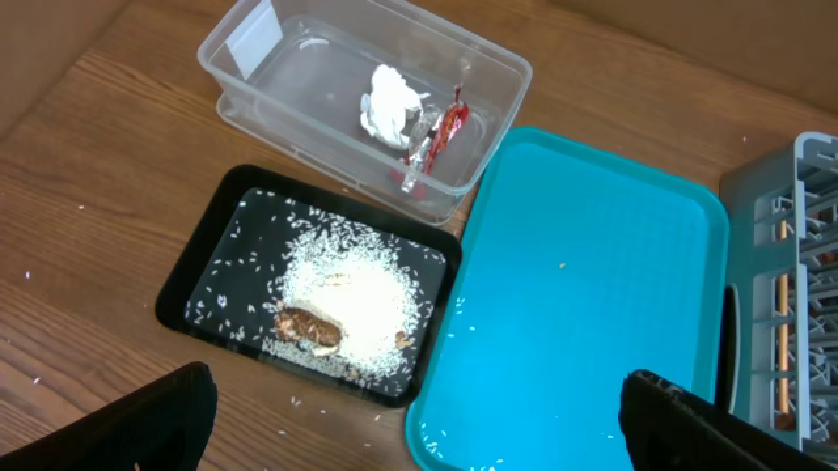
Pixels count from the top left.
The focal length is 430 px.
Is the black tray seen at 249,183's width bigger than 11 cm?
[a] No [b] Yes
=> b
I want to know how far the teal tray seen at 589,288 is from the black tray seen at 249,183.
[a] 25.3 cm [b] 40.5 cm [c] 65.1 cm [d] 104.5 cm
=> b
From end to end, how long is the black tray seen at 249,183?
[a] 39.6 cm [b] 28.0 cm [c] 19.7 cm [d] 56.0 cm
=> b
What's the distance to the teal tray seen at 589,288 from the camera position?
[a] 100.6 cm [b] 48.5 cm [c] 209.0 cm
=> b
